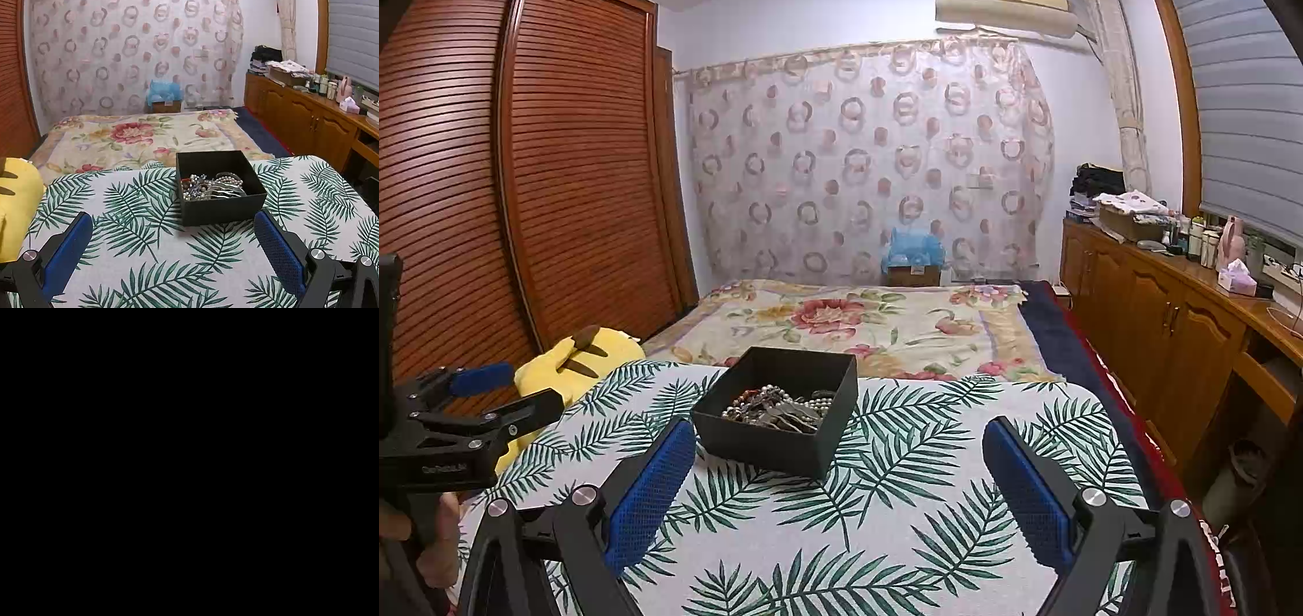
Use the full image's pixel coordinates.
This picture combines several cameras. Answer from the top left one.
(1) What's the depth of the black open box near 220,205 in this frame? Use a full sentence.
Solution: The z-distance from the camera to the black open box near 220,205 is 27.7 cm.
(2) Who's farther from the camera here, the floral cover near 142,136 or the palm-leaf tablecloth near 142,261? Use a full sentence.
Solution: Comparing the palm-leaf tablecloth near 142,261 and the floral cover near 142,136, the more distant object is the floral cover.
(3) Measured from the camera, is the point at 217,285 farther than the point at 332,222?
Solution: no
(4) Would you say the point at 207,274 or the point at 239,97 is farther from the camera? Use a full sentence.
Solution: Of the pair the point at 207,274 and the point at 239,97, the one farther out is the point at 239,97.
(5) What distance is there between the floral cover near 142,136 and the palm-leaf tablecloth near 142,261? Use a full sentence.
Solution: The distance from the floral cover near 142,136 to the palm-leaf tablecloth near 142,261 is 99.3 cm.
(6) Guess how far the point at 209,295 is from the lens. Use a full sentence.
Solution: The distance from the camera to the point at 209,295 is 20.2 cm.
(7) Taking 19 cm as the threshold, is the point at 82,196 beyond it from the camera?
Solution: yes
